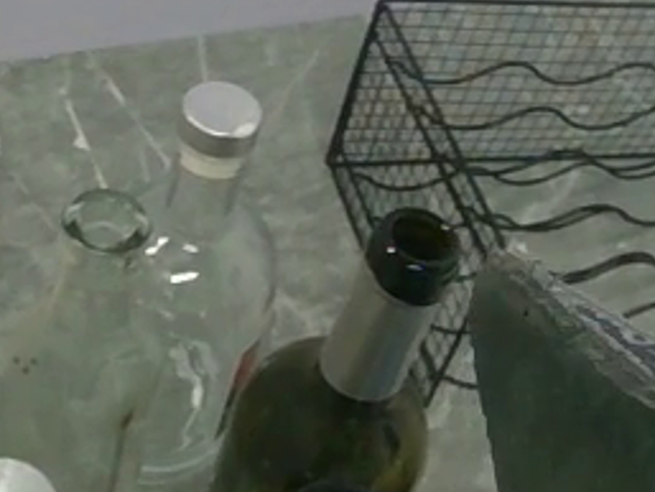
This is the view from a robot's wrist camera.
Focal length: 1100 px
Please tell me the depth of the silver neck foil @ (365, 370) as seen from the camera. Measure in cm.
37.0
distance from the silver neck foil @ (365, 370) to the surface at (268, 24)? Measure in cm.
54.0
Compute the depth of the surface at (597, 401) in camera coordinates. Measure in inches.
4.3
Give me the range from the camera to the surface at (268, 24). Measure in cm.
86.2
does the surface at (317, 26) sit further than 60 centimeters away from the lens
yes
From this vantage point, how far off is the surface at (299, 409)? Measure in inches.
15.5
